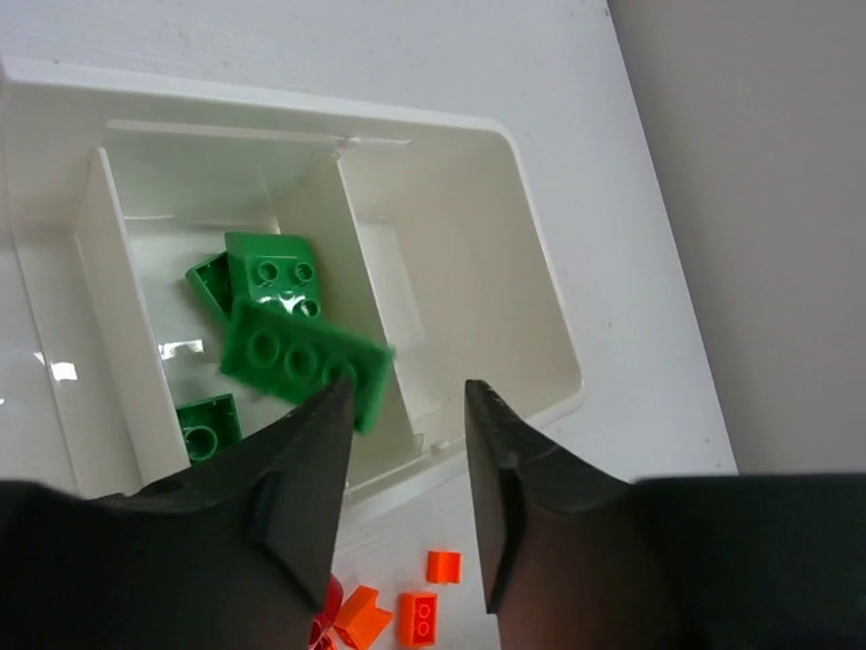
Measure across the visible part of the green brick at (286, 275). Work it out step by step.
True size ≈ 3.5 cm
Edge pixels: (231, 272), (317, 277)
Apparent size = √((317 - 231)² + (277 - 272)²) = 86 px
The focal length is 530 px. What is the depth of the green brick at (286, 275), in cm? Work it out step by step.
Depth = focal length × true size / apparent size = 530 × 3.5 / 86 = 21.6 cm
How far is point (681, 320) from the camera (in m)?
0.55
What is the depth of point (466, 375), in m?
0.30
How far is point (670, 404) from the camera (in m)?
0.50
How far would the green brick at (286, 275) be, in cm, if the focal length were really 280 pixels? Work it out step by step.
Depth = focal length × true size / apparent size = 280 × 3.5 / 86 = 11.4 cm
